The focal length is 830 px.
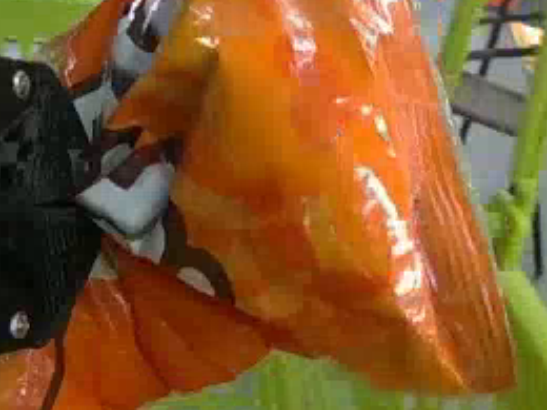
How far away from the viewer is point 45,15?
1.280ft

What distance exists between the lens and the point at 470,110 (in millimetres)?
2113

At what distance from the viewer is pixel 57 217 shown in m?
0.157

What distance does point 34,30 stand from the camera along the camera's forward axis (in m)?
0.393
